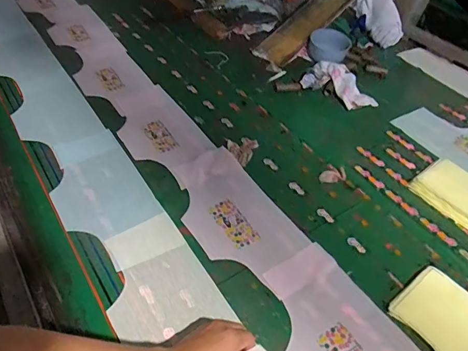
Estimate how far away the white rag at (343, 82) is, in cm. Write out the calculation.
Edge pixels: (305, 73), (377, 106)
Actual size: about 20.3 cm
Apparent size = sqrt((377 - 305)^2 + (106 - 73)^2) = 79 px
Focal length: about 390 px
Depth = focal length * actual size / apparent size = 390 * 20.3 / 79 = 100.2 cm
